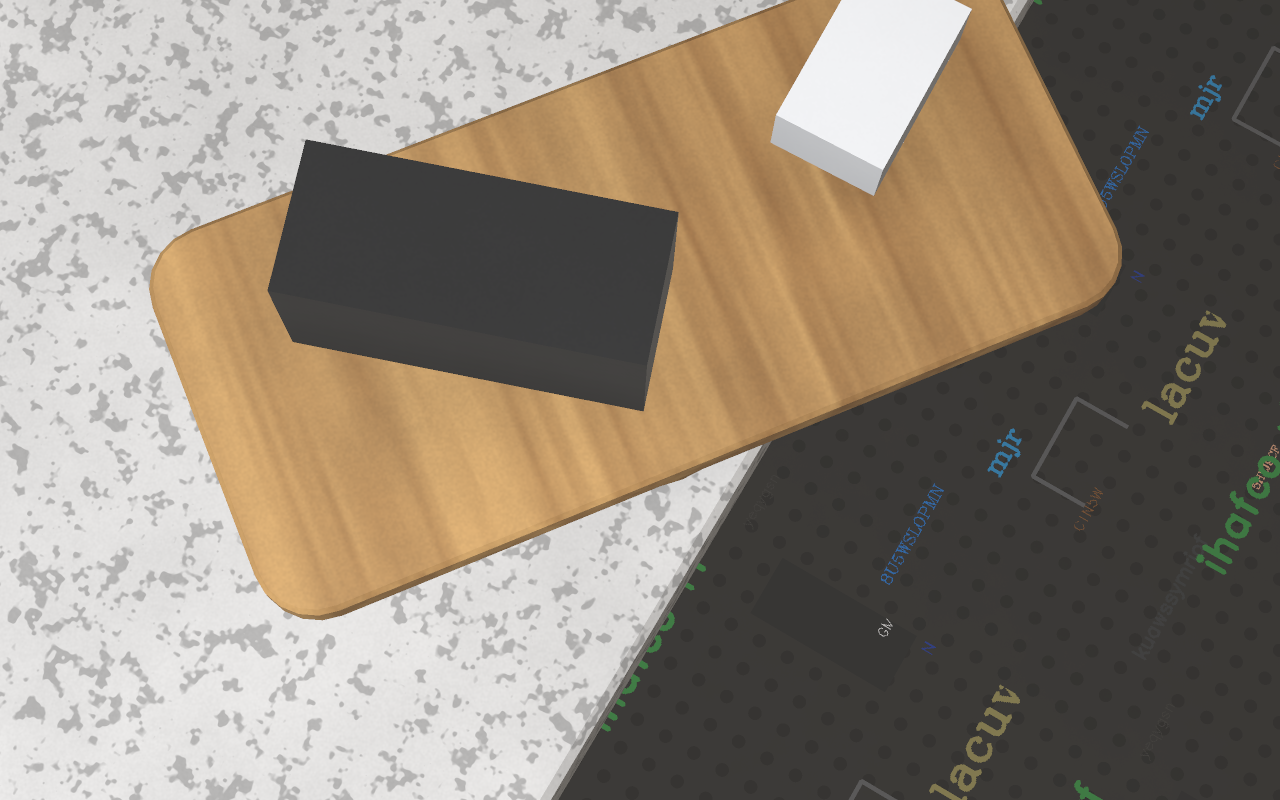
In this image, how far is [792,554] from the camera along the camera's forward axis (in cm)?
130.4

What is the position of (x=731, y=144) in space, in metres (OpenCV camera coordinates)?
(0.019, -0.052, 0.451)

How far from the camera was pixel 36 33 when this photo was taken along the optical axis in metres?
0.539

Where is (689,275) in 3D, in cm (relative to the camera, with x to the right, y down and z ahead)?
(1.0, -2.5, 44.4)

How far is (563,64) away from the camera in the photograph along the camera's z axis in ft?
1.769

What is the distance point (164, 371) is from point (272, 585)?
0.355ft

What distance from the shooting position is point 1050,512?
131.3cm

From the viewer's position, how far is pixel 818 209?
1.471 feet

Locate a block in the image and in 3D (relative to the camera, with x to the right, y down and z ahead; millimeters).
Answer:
(867,85), at (45, -62, 439)

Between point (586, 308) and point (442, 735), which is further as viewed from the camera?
point (442, 735)

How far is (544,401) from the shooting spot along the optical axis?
17.22 inches

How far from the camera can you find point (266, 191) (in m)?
0.530

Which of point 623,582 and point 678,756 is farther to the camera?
point 678,756

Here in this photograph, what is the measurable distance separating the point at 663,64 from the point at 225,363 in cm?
10.8

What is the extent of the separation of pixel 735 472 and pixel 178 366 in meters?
0.139

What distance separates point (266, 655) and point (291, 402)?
89 mm

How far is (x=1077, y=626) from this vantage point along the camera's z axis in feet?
4.252

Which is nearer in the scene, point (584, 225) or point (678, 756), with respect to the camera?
point (584, 225)
